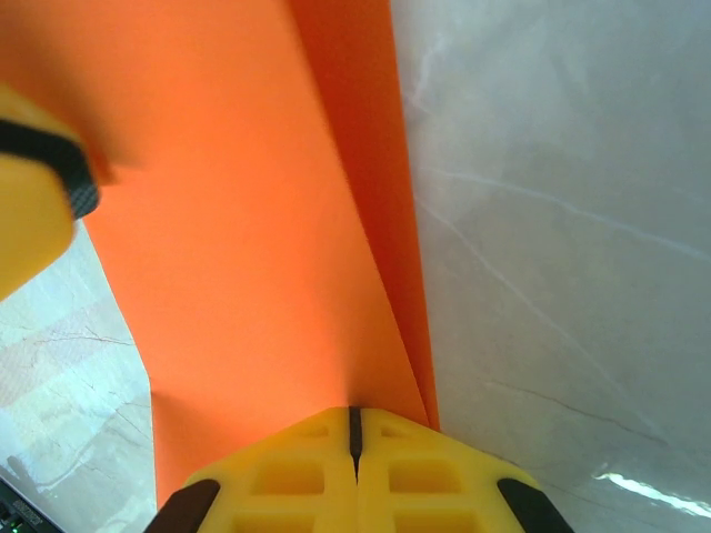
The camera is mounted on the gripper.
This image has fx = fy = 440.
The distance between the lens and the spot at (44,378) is 20 centimetres.
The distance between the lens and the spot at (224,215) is 8 centimetres.
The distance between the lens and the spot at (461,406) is 8 centimetres.
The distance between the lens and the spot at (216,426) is 13 centimetres.
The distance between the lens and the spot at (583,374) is 6 centimetres.
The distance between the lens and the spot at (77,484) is 27 centimetres.
